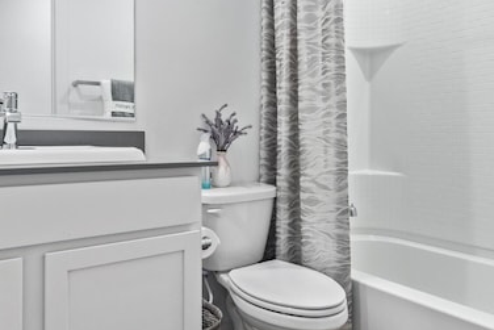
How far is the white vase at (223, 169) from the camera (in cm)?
177.0
